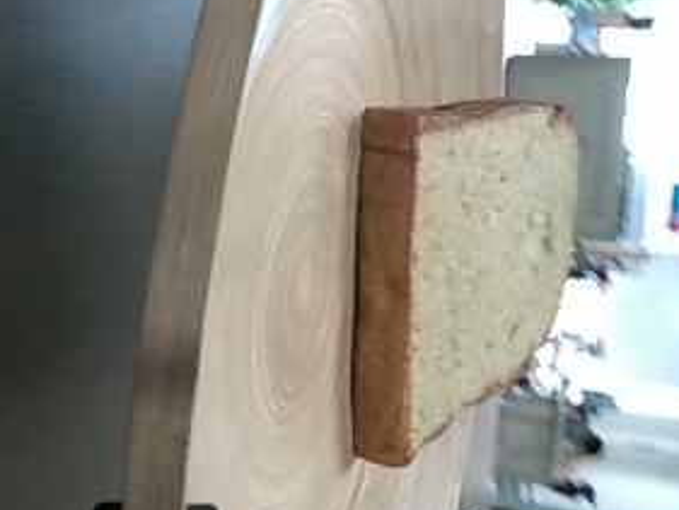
<question>Depth-wise, pixel column 107, row 192 or pixel column 30, row 88: which comes first?</question>
<answer>Pixel column 30, row 88.</answer>
<question>Depth-wise, pixel column 192, row 291 or pixel column 308, row 257: which comes first?</question>
<answer>Pixel column 192, row 291.</answer>
<question>Depth-wise, pixel column 303, row 412 or pixel column 20, row 76: which comes first?</question>
<answer>Pixel column 20, row 76.</answer>
<question>Let me know the depth of pixel column 520, row 148. Report lengths in inches. No need to be exact. Say it as you would aloud.</question>
<answer>Thirteen inches.</answer>
<question>What is the direct line distance between pixel column 20, row 76 and pixel column 520, row 148 in inches? No need to be exact. Say it as you would aloud.</question>
<answer>Seven inches.</answer>
